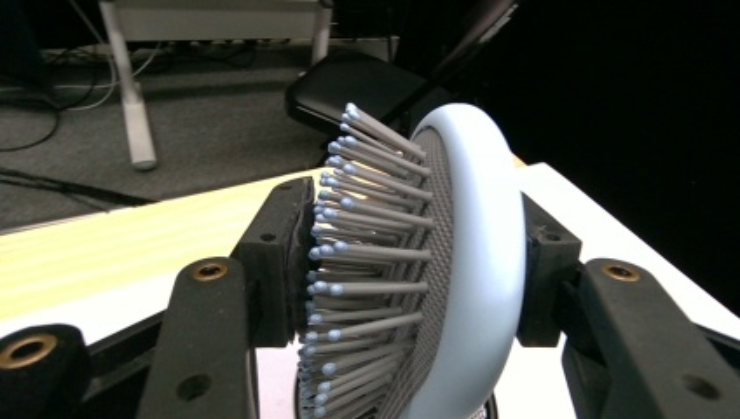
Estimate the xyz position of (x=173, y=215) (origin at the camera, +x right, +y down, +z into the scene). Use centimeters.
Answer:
(-18.3, 0.6, 35.1)

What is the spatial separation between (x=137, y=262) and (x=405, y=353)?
0.979 ft

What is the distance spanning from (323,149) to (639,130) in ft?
3.261

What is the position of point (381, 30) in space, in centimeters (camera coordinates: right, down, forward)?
(6.7, -103.0, 217.2)

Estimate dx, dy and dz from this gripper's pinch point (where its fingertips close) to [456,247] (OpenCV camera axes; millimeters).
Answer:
(8, 6, -34)

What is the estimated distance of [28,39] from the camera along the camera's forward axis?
1086 mm

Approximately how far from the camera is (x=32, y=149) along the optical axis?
3.909 ft

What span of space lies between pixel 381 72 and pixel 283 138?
55.7 cm

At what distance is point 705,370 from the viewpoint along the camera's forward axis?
0.170 ft

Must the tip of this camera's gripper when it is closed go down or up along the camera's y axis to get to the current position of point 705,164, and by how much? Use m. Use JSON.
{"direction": "up", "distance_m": 0.101}

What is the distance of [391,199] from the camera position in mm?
95

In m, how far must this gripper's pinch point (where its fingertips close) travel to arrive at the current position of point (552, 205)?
0.391

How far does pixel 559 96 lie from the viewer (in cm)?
110.3

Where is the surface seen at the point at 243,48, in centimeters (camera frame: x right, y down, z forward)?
(-63.9, -81.8, 190.7)

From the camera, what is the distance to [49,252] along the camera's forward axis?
30.0 cm

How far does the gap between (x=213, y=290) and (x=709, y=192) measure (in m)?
1.099

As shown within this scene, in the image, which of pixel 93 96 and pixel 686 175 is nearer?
pixel 686 175

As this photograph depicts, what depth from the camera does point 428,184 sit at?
92 mm

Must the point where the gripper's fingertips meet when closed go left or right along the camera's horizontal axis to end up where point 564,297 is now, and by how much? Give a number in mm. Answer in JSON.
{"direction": "right", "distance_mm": 31}

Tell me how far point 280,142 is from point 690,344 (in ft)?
4.863

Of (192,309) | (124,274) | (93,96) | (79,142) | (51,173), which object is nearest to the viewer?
(192,309)

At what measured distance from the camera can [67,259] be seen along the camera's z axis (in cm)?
29.9

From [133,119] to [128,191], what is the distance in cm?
32.1

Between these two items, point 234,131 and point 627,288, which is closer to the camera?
point 627,288

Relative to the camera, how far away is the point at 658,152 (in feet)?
2.977

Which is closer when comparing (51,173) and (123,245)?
(123,245)

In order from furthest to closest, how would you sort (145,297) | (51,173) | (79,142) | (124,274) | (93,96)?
(93,96) → (79,142) → (51,173) → (124,274) → (145,297)
